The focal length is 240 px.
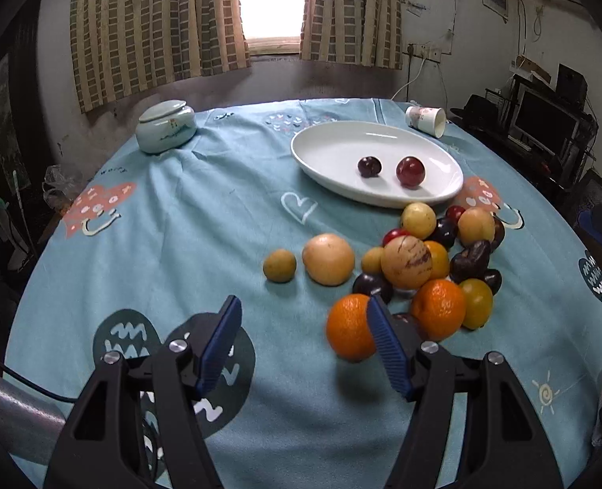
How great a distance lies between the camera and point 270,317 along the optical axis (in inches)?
7.17

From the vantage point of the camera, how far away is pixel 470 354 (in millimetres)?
147

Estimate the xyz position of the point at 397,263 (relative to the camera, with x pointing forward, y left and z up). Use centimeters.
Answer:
(16.3, -6.8, -1.4)

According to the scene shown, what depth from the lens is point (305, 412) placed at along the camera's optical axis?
130mm

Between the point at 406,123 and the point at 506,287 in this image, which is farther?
the point at 406,123

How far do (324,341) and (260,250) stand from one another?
0.346 feet

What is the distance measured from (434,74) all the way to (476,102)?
10.71 inches

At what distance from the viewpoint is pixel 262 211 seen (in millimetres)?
270

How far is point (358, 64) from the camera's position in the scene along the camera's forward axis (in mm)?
751

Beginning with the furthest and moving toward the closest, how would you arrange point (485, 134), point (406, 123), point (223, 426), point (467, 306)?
point (485, 134) > point (406, 123) > point (467, 306) > point (223, 426)

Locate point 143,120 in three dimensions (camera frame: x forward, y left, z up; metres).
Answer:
(0.358, 0.315, 0.242)

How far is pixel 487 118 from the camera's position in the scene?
32.68 inches

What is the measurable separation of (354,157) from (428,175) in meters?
0.117

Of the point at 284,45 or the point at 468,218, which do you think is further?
the point at 284,45

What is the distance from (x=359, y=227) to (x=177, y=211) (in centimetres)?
21.5

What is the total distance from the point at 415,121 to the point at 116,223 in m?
0.603

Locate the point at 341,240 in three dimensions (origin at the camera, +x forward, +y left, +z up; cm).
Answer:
(20.1, -3.4, 0.3)

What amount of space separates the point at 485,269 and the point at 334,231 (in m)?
0.156

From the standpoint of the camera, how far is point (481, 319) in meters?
0.148

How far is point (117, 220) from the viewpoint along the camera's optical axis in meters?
0.257

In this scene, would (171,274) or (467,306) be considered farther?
(171,274)

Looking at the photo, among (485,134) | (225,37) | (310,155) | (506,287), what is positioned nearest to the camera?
(506,287)

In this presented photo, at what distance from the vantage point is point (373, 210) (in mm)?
261
